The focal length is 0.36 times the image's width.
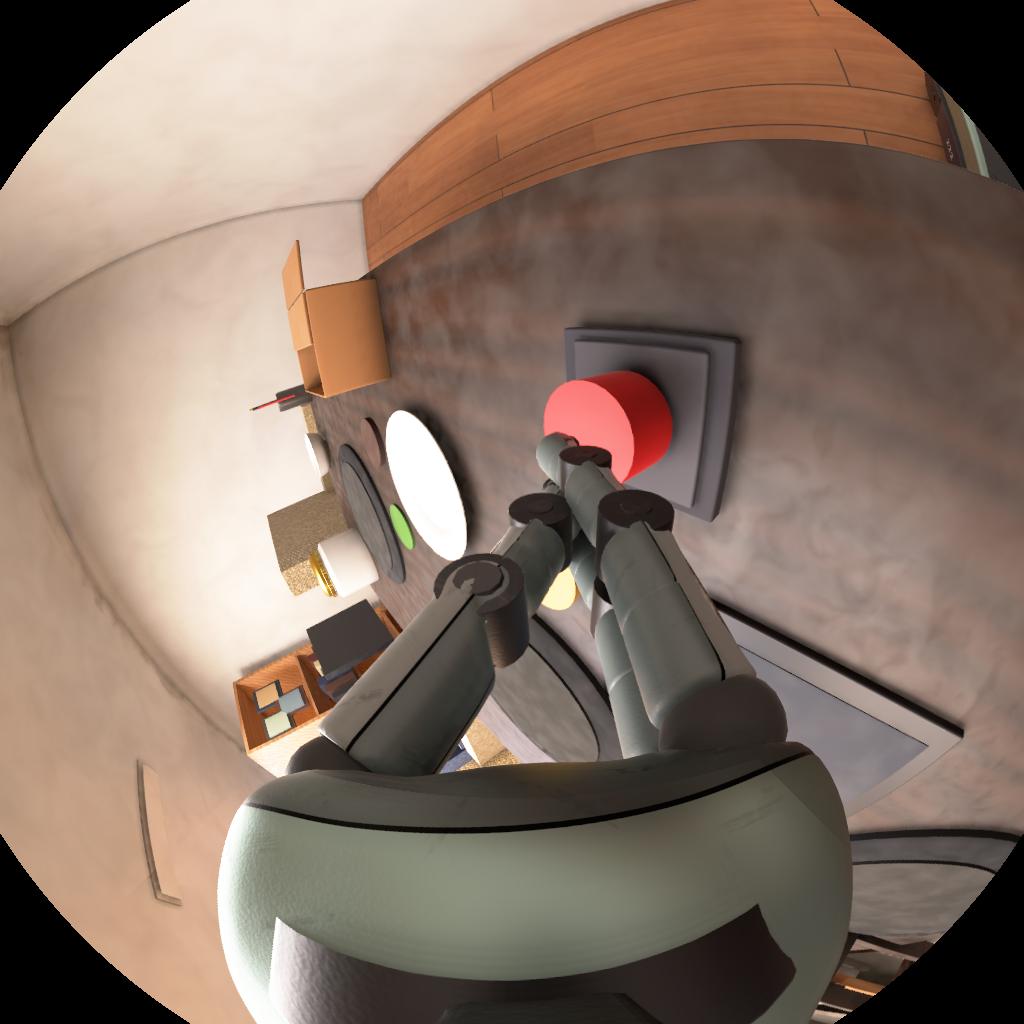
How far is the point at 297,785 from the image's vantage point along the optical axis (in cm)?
3.1

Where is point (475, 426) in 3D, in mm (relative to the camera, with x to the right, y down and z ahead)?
(-36, -85, 356)

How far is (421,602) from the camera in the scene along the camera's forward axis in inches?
33.33

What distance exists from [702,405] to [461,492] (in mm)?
322

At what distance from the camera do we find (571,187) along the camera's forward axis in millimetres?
162

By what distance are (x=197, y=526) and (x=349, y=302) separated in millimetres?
2443

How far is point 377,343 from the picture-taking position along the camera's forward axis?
0.438 meters

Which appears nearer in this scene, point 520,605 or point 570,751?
point 520,605

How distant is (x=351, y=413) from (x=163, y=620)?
269.8 centimetres

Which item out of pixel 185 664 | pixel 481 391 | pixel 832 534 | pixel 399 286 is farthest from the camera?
pixel 185 664

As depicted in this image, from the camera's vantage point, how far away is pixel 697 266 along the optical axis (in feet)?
0.454

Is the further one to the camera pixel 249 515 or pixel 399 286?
pixel 249 515

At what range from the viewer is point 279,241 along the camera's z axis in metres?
1.540

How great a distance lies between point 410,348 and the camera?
0.398 metres

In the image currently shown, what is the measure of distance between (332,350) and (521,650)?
46.5 centimetres

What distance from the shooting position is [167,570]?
1726 mm

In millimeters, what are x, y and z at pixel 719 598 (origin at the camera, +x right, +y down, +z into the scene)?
(137, 57, 209)

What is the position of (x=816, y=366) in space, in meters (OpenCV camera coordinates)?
(0.139, -0.066, 0.116)

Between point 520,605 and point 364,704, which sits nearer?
point 364,704

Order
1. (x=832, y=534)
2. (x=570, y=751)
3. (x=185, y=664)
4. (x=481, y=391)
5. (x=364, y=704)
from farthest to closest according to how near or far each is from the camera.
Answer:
(x=185, y=664) > (x=570, y=751) > (x=481, y=391) > (x=832, y=534) > (x=364, y=704)

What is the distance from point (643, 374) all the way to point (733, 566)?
127 mm

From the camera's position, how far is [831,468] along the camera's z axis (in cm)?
12.7

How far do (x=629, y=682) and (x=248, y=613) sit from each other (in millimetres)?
3120
